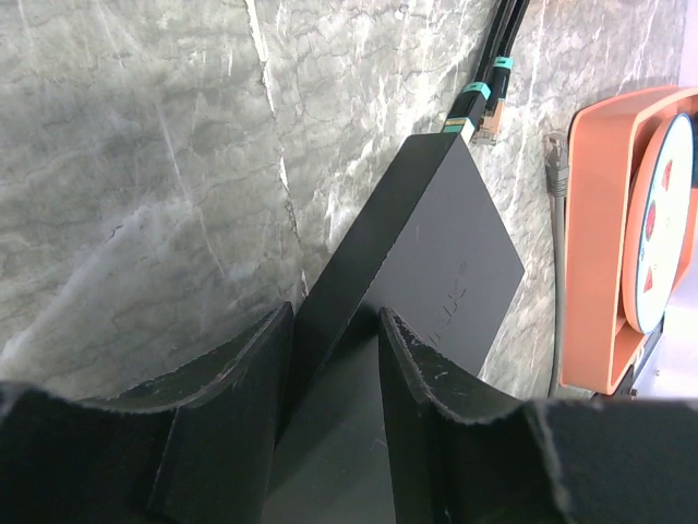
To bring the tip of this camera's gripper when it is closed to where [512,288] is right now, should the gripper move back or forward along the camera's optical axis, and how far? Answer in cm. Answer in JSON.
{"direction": "forward", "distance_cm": 7.4}

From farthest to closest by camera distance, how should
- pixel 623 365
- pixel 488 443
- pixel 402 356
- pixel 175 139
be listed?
1. pixel 623 365
2. pixel 175 139
3. pixel 402 356
4. pixel 488 443

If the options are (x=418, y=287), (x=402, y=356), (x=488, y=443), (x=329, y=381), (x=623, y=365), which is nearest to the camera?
(x=488, y=443)

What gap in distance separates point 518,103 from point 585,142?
0.278 feet

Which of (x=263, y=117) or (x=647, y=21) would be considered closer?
(x=263, y=117)

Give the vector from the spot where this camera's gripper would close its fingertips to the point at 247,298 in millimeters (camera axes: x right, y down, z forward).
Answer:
(-27, -6, -7)

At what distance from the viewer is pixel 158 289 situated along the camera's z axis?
0.398ft

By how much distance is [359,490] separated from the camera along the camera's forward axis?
160mm

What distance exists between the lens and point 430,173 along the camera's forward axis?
16.6 centimetres

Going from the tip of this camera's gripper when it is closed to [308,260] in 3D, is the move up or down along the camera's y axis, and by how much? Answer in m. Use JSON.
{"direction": "up", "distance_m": 0.019}

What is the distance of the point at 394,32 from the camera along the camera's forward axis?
0.556 ft

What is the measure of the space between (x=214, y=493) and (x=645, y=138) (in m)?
0.439

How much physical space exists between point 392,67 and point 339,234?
71 mm

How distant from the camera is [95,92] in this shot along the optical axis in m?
0.103

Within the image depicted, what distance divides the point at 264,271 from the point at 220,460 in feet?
0.247

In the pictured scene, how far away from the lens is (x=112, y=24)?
0.339ft

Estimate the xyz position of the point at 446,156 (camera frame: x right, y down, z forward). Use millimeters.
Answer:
(39, -43, 169)

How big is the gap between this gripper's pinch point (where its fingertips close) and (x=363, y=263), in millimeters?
22

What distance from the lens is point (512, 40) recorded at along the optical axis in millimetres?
210

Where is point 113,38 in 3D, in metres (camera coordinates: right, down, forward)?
(-0.058, -0.056, 0.104)

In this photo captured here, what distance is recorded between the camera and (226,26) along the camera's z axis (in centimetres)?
12.3

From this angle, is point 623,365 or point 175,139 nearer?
point 175,139

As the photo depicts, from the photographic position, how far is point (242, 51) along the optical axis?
0.418 ft

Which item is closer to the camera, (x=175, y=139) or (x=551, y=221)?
(x=175, y=139)

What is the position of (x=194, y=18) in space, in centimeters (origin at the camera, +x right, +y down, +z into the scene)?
(-4.2, -6.8, 11.6)

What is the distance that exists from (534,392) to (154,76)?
1.110 feet
